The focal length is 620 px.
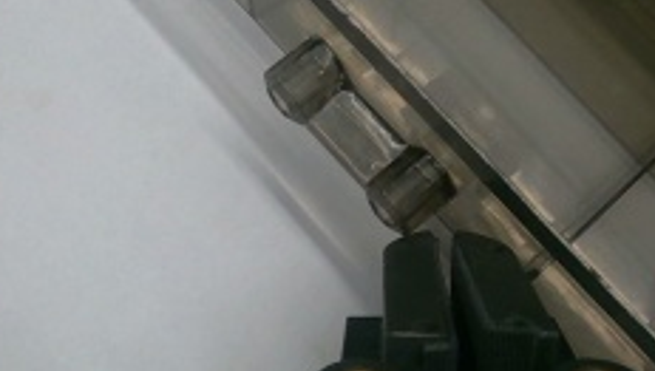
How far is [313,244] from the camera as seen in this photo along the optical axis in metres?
0.115

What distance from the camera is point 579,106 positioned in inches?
4.95

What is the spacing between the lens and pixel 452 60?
12.9 centimetres

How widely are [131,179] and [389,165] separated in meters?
0.054

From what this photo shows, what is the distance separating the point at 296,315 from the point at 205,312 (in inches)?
0.64

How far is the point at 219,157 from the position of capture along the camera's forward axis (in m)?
0.121

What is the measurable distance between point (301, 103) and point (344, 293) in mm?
39

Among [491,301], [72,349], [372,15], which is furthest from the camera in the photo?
[372,15]

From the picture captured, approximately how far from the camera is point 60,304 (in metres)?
0.111

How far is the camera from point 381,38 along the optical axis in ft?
0.425

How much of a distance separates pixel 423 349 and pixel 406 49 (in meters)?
0.076

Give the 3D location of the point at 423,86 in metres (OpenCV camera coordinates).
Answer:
(0.020, -0.020, 0.126)

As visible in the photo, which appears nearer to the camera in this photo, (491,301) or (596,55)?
(491,301)

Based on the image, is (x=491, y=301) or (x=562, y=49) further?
(x=562, y=49)

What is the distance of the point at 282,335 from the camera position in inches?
4.33

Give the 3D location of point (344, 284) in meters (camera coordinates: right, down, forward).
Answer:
(0.003, 0.018, 0.113)

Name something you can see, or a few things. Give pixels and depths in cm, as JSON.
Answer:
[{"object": "handle", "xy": [361, 148], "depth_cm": 9.3}]

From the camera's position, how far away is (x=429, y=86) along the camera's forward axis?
0.126 meters
